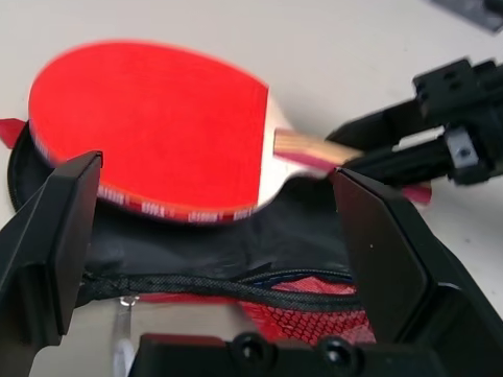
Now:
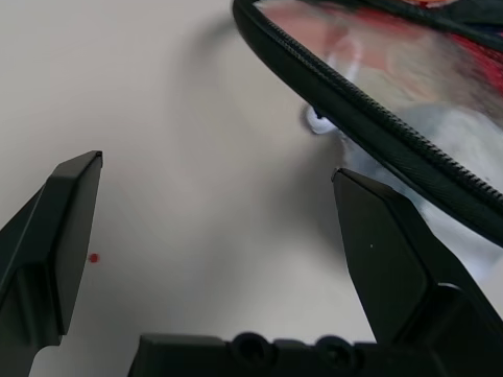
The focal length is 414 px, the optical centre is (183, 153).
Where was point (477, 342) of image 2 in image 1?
on the gripper
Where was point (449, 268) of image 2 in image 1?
on the gripper
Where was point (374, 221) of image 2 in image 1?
on the gripper
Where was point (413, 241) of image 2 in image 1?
on the gripper
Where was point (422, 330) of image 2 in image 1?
on the gripper
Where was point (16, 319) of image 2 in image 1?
on the gripper
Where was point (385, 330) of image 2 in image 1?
on the gripper
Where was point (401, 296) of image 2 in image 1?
on the gripper
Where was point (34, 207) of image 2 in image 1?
on the gripper
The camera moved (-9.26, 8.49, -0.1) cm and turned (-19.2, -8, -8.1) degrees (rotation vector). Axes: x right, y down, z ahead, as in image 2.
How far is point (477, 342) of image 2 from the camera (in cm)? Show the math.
Match in image 1: it moves with the camera, so can't triangulate
Depth by eye ≈ 7.1 cm
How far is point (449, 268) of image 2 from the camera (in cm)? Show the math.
Match in image 1: it moves with the camera, so can't triangulate
Depth by eye ≈ 8.0 cm
